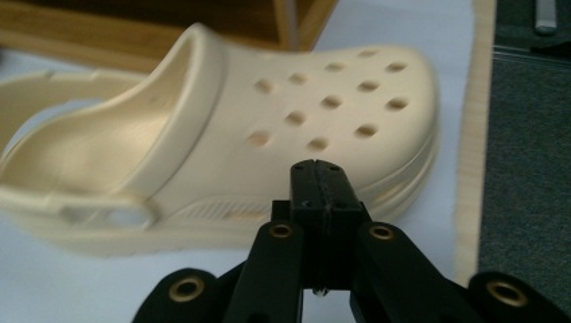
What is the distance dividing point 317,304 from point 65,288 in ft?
0.492

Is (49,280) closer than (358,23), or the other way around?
(49,280)

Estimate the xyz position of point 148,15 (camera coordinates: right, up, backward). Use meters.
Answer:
(-0.152, 0.163, -0.324)

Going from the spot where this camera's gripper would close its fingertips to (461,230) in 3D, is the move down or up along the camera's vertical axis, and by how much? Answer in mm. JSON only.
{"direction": "down", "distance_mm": 37}

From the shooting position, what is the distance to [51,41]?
316 mm

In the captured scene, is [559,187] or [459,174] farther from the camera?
[559,187]

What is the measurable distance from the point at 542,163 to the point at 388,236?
1165mm

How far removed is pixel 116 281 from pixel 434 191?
0.200 m

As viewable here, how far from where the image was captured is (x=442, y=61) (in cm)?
24.2

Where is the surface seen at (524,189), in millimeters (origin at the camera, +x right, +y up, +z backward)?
(733, -85, -889)

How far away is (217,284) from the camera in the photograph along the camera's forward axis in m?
0.057

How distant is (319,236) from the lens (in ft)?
0.249

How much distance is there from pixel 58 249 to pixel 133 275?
0.194 feet

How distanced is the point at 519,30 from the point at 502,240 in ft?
3.172

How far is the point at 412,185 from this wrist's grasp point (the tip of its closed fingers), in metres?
0.076

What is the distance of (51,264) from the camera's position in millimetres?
184

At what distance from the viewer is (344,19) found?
28.7cm

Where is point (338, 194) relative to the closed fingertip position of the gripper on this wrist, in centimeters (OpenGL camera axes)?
(0.6, -0.3, 3.1)

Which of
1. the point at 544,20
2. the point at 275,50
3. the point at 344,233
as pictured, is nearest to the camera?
the point at 344,233

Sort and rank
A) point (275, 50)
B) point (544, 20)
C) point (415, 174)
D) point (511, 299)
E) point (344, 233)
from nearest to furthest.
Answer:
point (511, 299)
point (344, 233)
point (415, 174)
point (275, 50)
point (544, 20)

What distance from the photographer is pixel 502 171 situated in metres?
0.925

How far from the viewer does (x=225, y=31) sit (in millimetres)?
291

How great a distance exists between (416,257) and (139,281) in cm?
16.7

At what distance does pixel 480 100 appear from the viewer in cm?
23.7

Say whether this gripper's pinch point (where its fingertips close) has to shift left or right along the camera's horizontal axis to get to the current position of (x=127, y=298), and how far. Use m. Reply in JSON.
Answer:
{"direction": "left", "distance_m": 0.100}

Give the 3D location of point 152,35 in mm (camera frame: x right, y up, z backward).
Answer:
(-137, 131, -302)

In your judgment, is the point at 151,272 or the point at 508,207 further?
the point at 508,207
